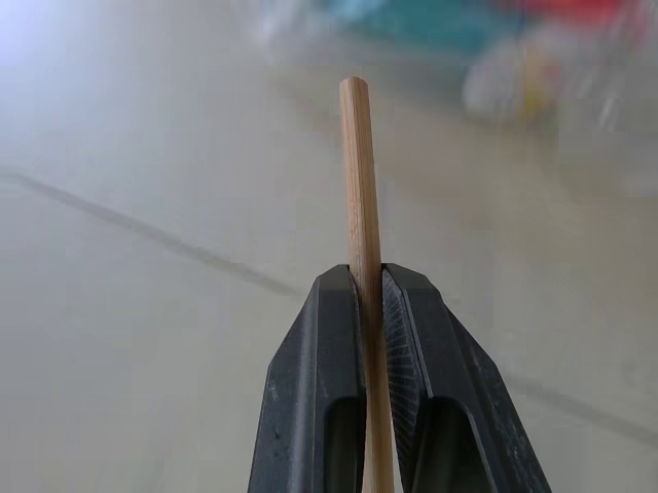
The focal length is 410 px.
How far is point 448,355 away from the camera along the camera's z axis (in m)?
0.065

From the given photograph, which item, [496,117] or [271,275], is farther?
[496,117]

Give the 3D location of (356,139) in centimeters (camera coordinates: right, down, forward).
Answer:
(0.7, -2.9, 10.7)

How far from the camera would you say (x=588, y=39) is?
0.206m

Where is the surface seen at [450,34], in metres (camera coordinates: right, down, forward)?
(0.070, -0.122, 0.231)

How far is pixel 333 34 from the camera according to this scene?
10.27 inches

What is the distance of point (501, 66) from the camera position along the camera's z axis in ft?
0.743

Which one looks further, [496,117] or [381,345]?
[496,117]

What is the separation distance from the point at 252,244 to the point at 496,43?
17.3cm

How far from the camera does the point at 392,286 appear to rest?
0.275ft

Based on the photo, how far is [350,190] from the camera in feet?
0.344

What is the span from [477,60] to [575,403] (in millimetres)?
186

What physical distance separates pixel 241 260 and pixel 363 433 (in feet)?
0.471

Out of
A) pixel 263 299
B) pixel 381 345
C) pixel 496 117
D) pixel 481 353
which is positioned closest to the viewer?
pixel 481 353

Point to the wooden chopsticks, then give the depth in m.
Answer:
[358, 175], 0.104 m

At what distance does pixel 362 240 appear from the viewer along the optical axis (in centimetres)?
9.8

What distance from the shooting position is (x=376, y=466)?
90mm

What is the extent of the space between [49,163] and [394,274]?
0.211 metres
